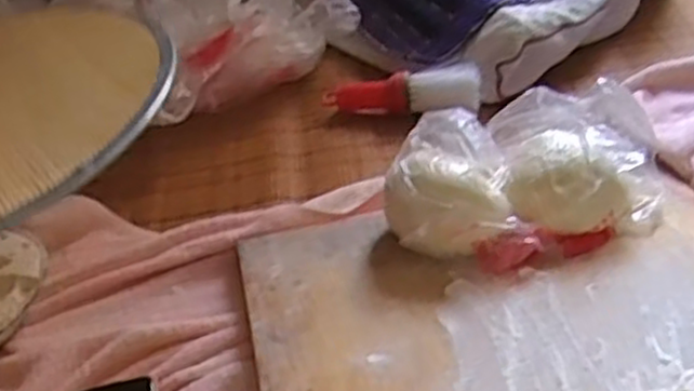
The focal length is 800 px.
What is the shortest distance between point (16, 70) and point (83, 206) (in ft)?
0.629

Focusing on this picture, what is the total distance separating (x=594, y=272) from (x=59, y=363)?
0.406 m

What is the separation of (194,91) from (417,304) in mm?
385

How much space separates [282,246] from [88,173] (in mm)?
248

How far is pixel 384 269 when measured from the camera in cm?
61.7

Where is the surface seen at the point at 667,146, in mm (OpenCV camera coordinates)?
(290, -44, 720)

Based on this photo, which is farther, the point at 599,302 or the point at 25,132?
the point at 599,302

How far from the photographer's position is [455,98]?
84.9 centimetres

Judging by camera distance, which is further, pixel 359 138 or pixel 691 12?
pixel 691 12

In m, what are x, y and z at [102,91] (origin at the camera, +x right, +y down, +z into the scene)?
(-0.153, -0.065, 0.512)

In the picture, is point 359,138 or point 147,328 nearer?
point 147,328

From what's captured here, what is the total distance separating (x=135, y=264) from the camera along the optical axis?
68.4 cm

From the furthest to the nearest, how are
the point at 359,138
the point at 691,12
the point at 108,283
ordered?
the point at 691,12
the point at 359,138
the point at 108,283

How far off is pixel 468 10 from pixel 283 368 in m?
0.521

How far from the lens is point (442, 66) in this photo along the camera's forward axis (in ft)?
2.824

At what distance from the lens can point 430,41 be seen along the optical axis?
933 mm

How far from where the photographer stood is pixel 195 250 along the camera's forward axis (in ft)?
2.247

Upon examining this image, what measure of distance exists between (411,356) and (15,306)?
1.048ft

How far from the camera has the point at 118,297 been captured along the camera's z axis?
26.21 inches

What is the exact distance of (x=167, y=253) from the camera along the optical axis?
0.688m

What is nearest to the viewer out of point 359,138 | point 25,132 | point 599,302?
point 25,132

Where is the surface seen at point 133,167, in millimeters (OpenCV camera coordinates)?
(-216, -27, 819)

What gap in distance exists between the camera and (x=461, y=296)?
581 mm
